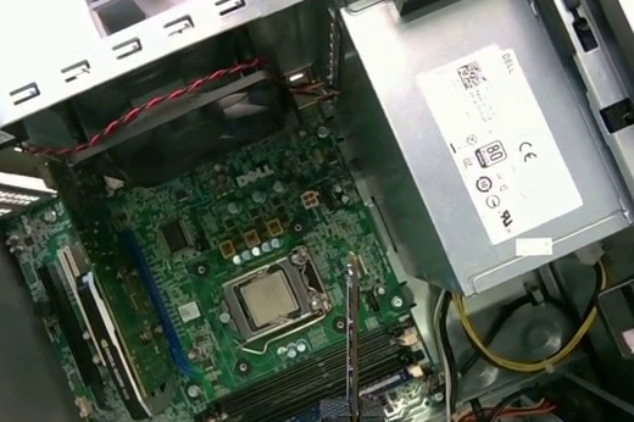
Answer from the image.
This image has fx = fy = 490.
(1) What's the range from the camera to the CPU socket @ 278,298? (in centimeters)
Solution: Roughly 33.7 centimeters from the viewpoint.
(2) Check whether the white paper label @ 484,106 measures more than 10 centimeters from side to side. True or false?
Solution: false
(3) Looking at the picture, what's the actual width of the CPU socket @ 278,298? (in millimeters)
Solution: The CPU socket @ 278,298: about 68 millimeters.
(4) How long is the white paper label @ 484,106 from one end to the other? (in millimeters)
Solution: 77 millimeters or so.
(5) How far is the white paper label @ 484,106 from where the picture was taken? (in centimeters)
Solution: The camera is 20.4 centimeters from the white paper label @ 484,106.
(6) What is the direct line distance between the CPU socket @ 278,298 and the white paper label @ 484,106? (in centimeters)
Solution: They're about 19.4 centimeters apart.
